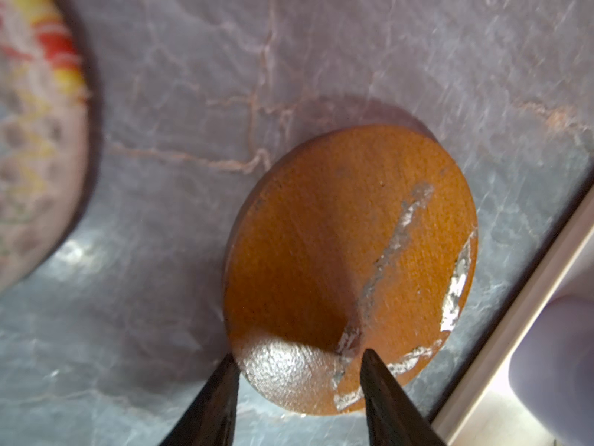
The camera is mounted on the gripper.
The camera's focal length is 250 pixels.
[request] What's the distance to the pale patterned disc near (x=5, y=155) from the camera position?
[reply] 6.0 centimeters
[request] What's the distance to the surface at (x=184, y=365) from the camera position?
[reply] 9.1 centimeters
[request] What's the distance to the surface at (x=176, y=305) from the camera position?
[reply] 8.5 centimeters
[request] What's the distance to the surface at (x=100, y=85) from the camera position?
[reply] 6.6 centimeters
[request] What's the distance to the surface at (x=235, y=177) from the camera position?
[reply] 8.2 centimeters
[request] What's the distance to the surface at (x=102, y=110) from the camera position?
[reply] 6.7 centimeters
